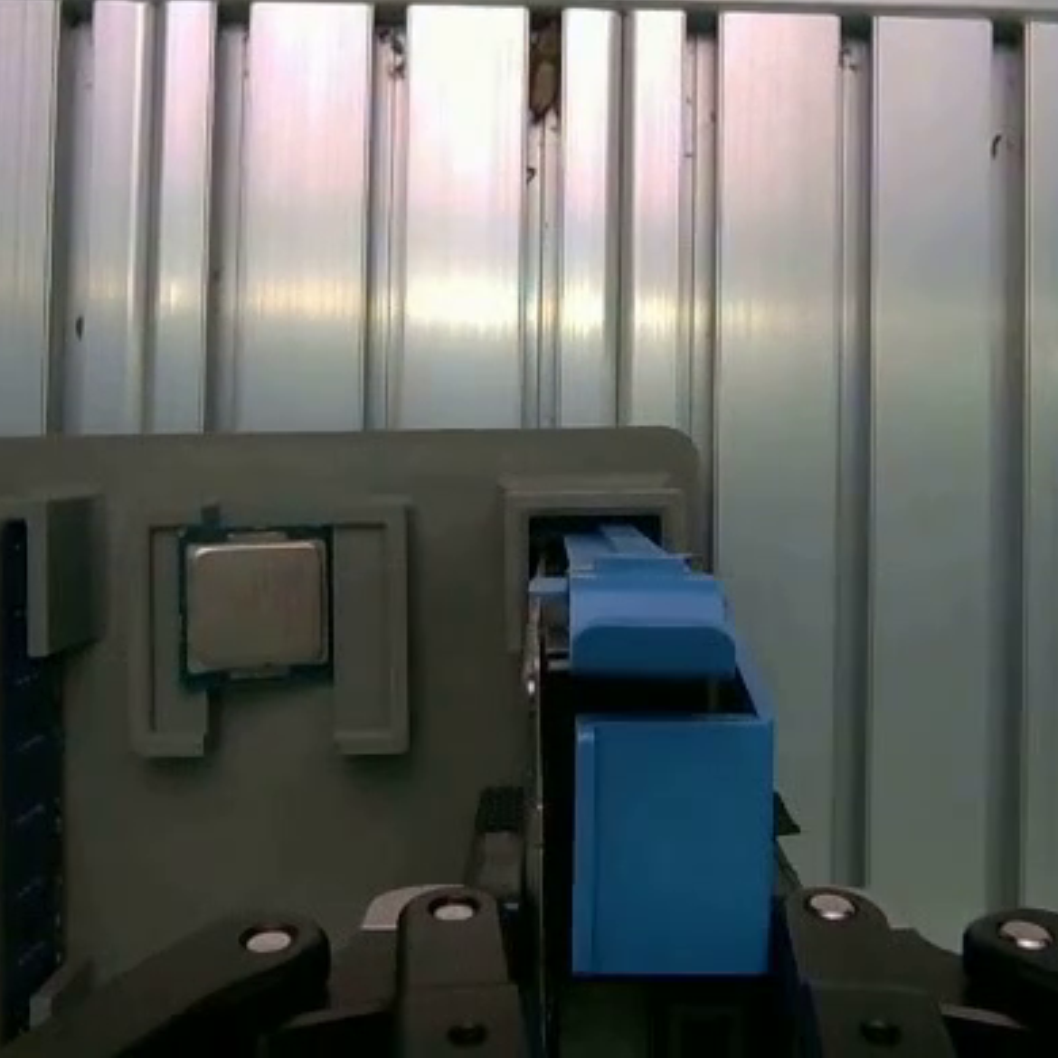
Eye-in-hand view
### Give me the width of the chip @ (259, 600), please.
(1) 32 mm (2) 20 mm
1

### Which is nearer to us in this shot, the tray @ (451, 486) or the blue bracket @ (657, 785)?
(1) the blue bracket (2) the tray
1

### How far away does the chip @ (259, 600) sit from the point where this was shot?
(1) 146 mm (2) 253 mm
2

